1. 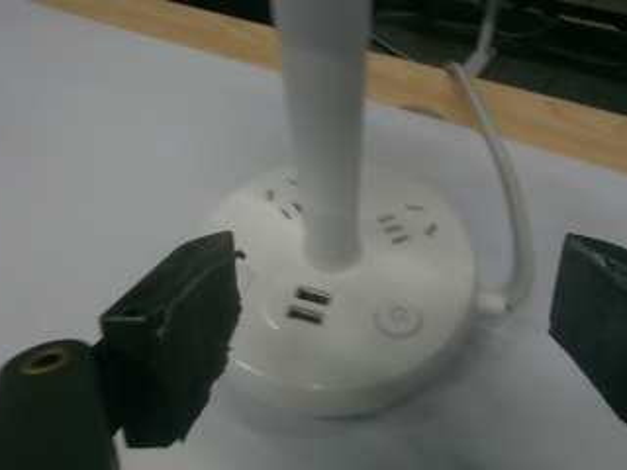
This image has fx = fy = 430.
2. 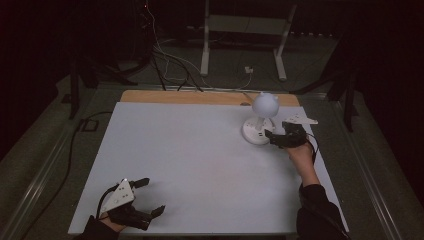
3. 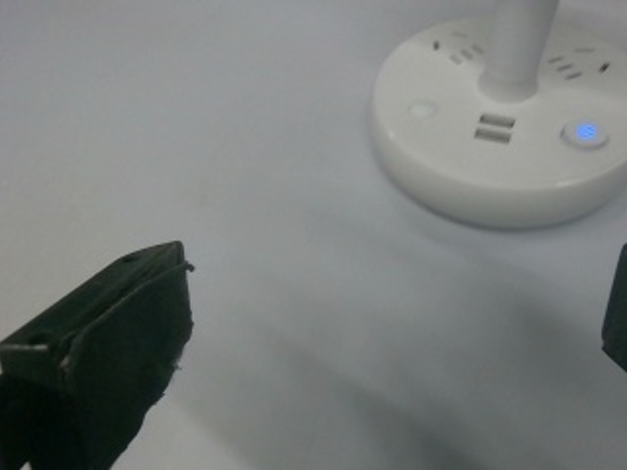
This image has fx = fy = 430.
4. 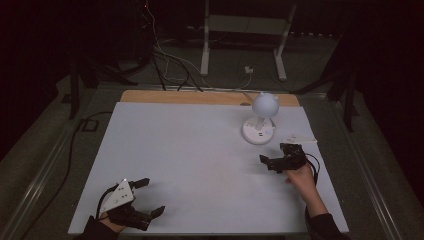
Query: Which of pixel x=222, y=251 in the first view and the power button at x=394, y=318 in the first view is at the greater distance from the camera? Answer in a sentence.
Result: The power button at x=394, y=318 in the first view is further.
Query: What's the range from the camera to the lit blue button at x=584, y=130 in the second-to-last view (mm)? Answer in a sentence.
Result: I'd estimate 152mm.
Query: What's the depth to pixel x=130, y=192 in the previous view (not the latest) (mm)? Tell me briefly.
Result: Close to 218mm.
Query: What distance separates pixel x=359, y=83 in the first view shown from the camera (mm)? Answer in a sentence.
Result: I'd estimate 113mm.
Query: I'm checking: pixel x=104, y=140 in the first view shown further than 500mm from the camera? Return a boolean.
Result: false
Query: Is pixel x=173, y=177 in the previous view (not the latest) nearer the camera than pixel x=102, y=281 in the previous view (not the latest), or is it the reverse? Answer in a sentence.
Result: Pretty sure it's pixel x=102, y=281 in the previous view (not the latest).
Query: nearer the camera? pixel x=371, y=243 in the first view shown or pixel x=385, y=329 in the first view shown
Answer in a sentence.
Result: It's pixel x=385, y=329 in the first view shown.
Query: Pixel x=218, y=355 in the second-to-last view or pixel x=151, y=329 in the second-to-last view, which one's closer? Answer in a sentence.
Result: Pixel x=151, y=329 in the second-to-last view is nearer.
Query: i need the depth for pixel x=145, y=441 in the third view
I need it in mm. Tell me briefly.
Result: About 150mm.
